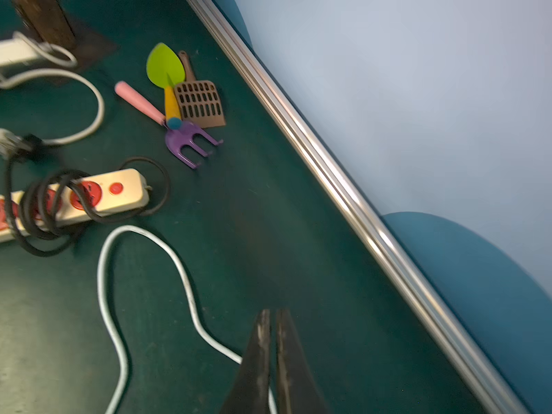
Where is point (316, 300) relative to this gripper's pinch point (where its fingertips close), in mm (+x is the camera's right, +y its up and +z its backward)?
(69, -97, -296)

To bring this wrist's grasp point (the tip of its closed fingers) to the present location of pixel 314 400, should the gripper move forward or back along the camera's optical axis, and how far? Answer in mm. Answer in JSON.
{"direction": "back", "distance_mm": 32}

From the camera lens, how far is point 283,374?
0.248 feet

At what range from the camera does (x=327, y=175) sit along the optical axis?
394 millimetres

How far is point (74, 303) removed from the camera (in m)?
0.302

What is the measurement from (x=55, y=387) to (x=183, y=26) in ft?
2.186

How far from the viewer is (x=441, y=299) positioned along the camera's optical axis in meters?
0.351

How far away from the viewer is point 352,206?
0.382 meters

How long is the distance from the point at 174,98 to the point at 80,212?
25.1cm

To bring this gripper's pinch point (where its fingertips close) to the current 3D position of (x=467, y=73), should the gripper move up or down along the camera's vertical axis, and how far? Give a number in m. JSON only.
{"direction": "up", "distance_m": 0.175}

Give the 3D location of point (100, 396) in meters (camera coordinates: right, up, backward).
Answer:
(-0.208, -0.209, -0.280)

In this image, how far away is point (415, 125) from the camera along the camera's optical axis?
1.006 feet

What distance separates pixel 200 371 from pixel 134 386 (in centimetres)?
7.9

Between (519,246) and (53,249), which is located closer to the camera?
(519,246)

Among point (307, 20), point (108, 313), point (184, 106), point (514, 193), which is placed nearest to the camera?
point (514, 193)

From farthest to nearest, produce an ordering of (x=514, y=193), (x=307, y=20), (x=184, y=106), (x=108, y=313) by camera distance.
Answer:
1. (x=184, y=106)
2. (x=307, y=20)
3. (x=108, y=313)
4. (x=514, y=193)

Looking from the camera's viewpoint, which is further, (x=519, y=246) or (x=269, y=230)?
(x=269, y=230)

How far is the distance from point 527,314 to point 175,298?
0.454 meters

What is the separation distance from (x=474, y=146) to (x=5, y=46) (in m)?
0.668

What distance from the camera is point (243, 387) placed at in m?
0.066

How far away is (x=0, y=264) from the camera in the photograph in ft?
0.963

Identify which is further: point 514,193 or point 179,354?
point 179,354

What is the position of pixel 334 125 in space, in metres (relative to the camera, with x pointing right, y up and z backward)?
(0.103, 0.137, -0.413)

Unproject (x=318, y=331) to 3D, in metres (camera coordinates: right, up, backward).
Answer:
(0.066, -0.181, -0.378)

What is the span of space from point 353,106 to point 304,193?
0.169 m

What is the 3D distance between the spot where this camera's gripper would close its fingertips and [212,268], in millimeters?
287

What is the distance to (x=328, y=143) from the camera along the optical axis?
44.1cm
